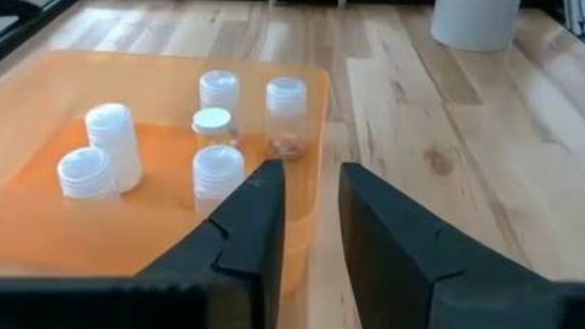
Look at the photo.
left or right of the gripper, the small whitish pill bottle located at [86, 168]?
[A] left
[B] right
A
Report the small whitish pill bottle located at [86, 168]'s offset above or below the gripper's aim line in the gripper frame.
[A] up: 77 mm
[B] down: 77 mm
B
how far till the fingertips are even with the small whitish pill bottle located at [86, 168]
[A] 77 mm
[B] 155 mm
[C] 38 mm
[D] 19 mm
B
